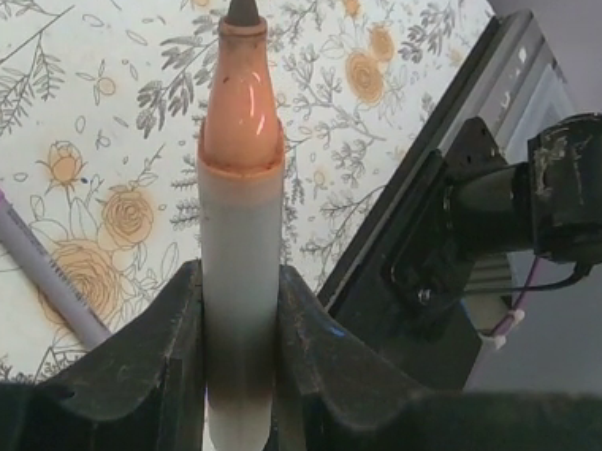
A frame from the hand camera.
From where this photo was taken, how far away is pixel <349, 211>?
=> approx. 40.7cm
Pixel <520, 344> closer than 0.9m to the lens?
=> yes
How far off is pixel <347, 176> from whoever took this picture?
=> approx. 41.1cm
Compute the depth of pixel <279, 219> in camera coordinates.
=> approx. 10.4cm
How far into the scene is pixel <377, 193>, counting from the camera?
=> approx. 43.1cm
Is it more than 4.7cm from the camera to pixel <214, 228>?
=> yes
